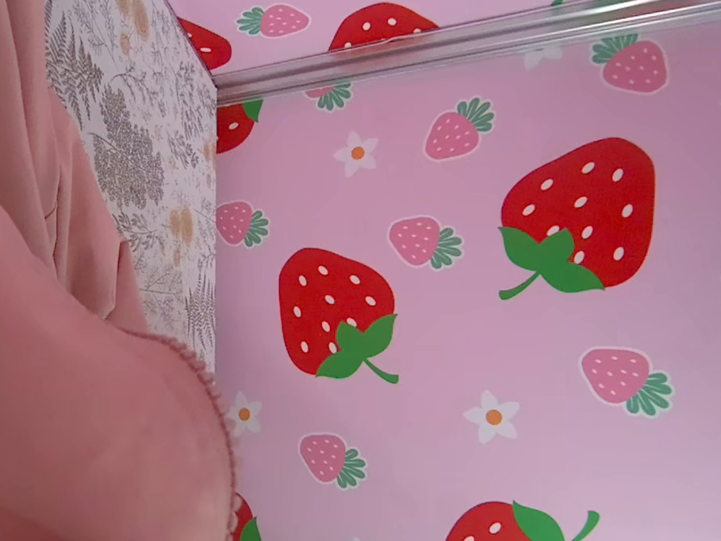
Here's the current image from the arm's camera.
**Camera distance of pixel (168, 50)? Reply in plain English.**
Measured from the camera, pixel (168, 50) is 603 mm away.

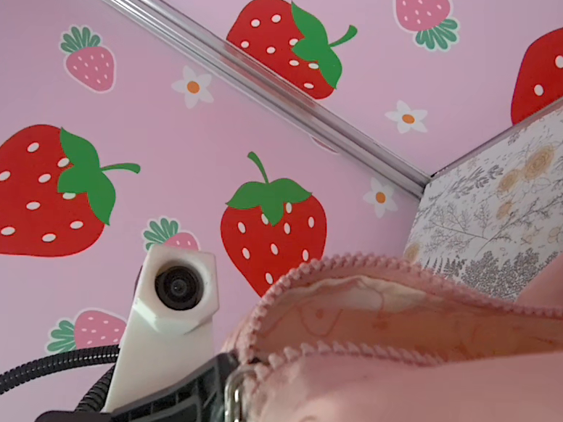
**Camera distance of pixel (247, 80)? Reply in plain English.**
Measured from the camera, pixel (247, 80) is 782 mm away.

